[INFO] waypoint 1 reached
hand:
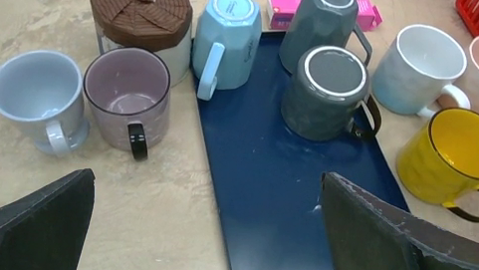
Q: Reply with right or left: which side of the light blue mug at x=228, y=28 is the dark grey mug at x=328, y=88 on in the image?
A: right
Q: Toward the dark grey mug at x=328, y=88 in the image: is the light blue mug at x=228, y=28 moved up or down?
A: down
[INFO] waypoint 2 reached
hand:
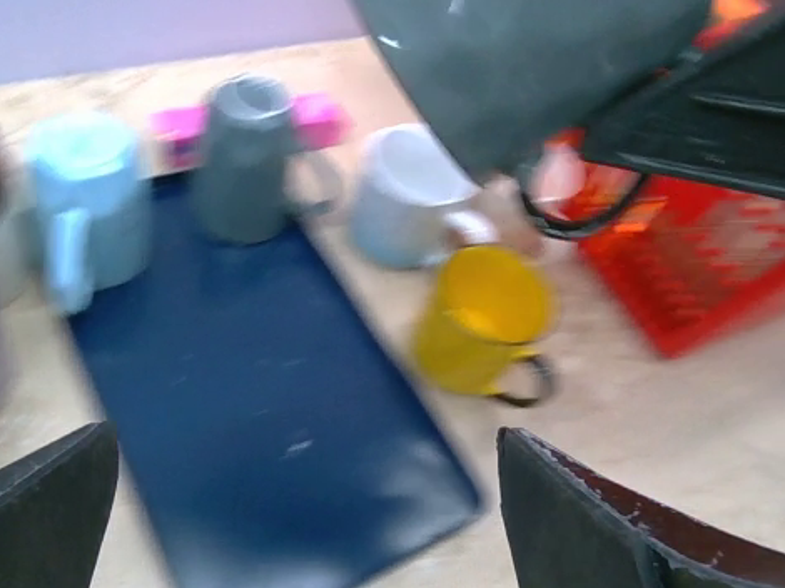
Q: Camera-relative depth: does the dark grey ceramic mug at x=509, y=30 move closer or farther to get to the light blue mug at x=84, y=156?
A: farther
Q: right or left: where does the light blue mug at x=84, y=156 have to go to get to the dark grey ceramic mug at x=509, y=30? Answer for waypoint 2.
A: right
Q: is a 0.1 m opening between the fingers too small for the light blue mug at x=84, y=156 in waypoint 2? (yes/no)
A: no
